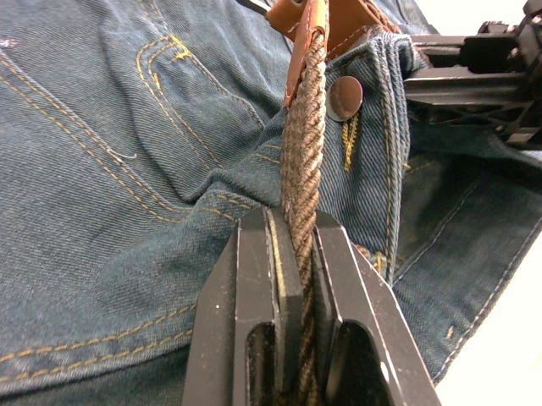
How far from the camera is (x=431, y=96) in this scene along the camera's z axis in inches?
4.98

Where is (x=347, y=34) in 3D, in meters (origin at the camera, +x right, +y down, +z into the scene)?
(0.031, -0.064, 0.125)

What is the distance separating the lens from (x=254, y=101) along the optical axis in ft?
0.60

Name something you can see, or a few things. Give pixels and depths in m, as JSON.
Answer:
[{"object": "dark brown braided belt", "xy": [303, 161], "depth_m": 0.075}]

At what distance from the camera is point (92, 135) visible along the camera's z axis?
14.4cm

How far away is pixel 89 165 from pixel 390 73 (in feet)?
0.40

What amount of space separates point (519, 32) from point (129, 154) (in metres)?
0.17

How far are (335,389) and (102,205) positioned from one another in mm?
111

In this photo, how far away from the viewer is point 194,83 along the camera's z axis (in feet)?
0.57

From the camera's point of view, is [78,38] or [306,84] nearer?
[306,84]

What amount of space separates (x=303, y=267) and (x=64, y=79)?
0.488ft

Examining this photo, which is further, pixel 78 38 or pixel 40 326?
pixel 78 38

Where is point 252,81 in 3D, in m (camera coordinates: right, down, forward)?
(-0.009, -0.068, 0.187)

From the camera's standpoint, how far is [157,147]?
0.15m

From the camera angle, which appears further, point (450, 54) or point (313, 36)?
point (450, 54)

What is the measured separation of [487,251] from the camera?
0.529 feet

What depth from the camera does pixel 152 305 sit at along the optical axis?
0.11 meters

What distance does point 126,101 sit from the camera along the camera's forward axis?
0.511 ft
